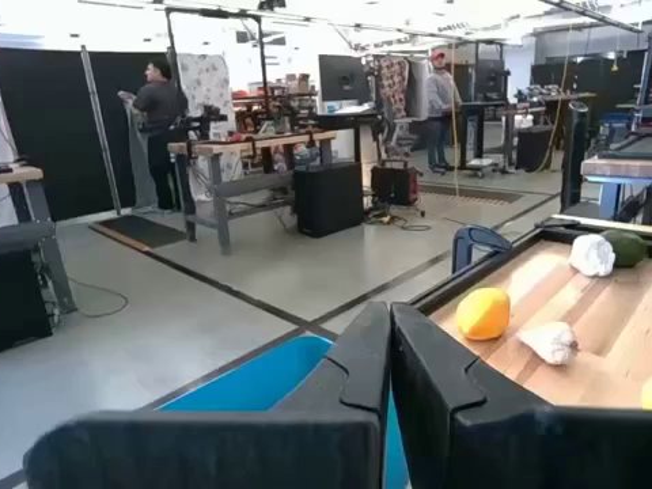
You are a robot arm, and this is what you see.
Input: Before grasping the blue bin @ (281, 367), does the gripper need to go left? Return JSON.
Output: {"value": true}
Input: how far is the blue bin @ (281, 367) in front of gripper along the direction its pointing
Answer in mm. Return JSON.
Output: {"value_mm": 190}
